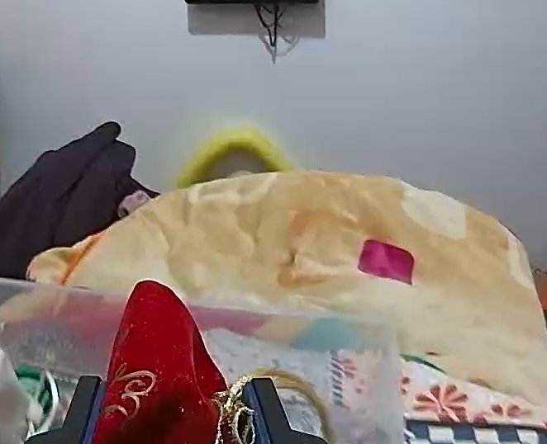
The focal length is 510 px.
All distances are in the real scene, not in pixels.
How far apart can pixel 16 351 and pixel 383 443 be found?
0.251m

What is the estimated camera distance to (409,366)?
40.5 cm

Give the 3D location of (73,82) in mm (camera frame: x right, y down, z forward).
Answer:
(-655, -486, 1598)

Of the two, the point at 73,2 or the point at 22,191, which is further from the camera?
the point at 73,2

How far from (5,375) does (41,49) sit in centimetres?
167.4

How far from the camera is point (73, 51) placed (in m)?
1.556

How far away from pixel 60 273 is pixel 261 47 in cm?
103.0

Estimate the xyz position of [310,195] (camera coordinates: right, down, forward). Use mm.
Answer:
(60, -44, 836)

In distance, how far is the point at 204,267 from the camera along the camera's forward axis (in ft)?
2.502

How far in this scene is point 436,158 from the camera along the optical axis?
5.086ft

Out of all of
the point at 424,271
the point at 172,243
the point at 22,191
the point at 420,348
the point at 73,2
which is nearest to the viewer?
the point at 420,348

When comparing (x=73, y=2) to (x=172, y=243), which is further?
(x=73, y=2)

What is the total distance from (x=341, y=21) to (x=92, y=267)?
1.089 metres

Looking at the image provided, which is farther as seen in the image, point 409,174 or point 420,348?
point 409,174

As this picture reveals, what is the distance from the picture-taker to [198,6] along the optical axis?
1.473 meters

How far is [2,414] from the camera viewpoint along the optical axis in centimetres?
17.6

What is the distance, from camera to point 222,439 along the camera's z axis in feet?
0.354

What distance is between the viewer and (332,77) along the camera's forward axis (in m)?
1.508

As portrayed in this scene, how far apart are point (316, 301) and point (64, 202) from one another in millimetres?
511

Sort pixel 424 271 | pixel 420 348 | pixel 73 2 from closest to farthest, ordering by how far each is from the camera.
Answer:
pixel 420 348 → pixel 424 271 → pixel 73 2

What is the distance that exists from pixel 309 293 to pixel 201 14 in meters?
1.123

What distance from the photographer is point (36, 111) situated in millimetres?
1645

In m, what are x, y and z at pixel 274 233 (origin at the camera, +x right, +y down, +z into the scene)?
(0.002, 0.018, 0.801)
